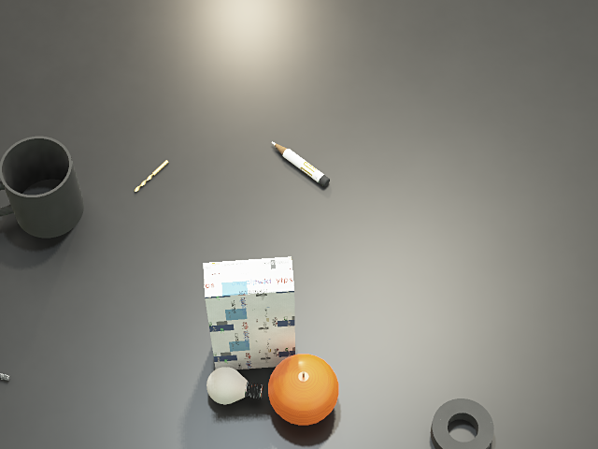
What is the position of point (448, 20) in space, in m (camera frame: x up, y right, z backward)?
(0.255, 0.187, -1.605)

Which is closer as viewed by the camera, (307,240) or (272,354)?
(272,354)

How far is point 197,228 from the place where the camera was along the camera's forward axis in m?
1.457

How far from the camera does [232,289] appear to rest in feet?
4.000

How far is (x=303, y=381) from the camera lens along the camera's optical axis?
129.2 centimetres

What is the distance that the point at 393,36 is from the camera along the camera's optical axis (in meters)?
1.592

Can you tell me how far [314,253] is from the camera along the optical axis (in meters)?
1.441

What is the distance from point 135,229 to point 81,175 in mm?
99

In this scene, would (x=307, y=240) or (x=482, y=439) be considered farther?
(x=307, y=240)

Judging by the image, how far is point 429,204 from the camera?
57.96 inches

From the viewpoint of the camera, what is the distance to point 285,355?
134.9 cm

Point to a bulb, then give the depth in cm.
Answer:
(231, 386), 132.3 cm

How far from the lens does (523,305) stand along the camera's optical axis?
140.8 centimetres

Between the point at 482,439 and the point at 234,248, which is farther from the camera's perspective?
the point at 234,248

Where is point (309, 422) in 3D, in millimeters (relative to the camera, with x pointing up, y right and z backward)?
(-201, 11, -1307)

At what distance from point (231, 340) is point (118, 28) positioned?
0.492 metres

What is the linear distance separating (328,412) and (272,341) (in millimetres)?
92

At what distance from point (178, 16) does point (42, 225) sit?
34.6 cm
